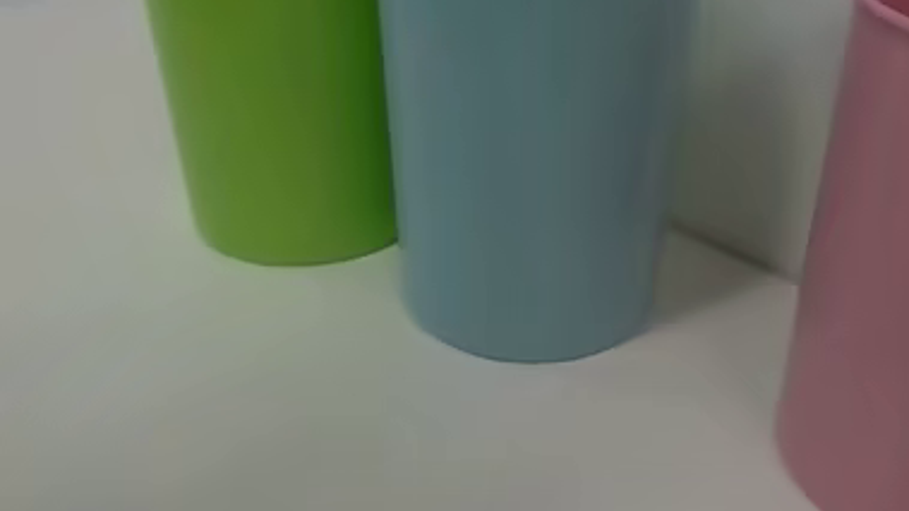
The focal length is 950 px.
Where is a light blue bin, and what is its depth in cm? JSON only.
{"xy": [538, 70], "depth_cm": 41.3}
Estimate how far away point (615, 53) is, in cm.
41.6
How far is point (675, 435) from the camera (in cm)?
46.4
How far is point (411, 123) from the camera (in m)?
0.46
